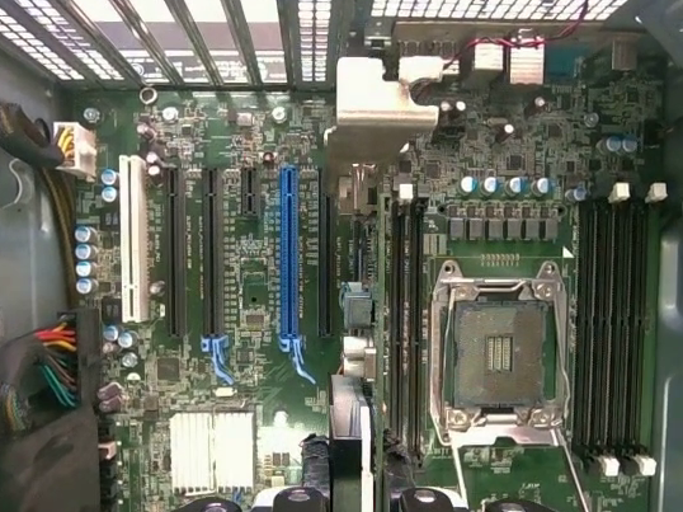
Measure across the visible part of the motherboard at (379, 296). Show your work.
Actual size: about 31.1 cm
Edge pixels: (83, 289), (653, 303)
Size in the image = sqrt((653 - 83)^2 + (303 - 289)^2) = 570 px
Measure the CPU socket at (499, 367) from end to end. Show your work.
Actual size: about 8.6 cm
Edge pixels: (499, 278), (499, 436)
Size in the image = 436 - 278 = 158 px
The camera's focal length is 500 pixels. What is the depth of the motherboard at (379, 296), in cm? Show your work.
Depth = focal length * actual size / size in the image = 500 * 31.1 / 570 = 27.3 cm
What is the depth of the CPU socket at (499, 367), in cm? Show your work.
Depth = focal length * actual size / size in the image = 500 * 8.6 / 158 = 27.2 cm
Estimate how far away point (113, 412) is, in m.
0.273
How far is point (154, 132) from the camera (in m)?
0.266
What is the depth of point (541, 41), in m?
0.239
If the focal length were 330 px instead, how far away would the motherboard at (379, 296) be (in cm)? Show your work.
Depth = focal length * actual size / size in the image = 330 * 31.1 / 570 = 18.0 cm
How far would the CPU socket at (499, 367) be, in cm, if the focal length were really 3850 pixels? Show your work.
Depth = focal length * actual size / size in the image = 3850 * 8.6 / 158 = 209.6 cm
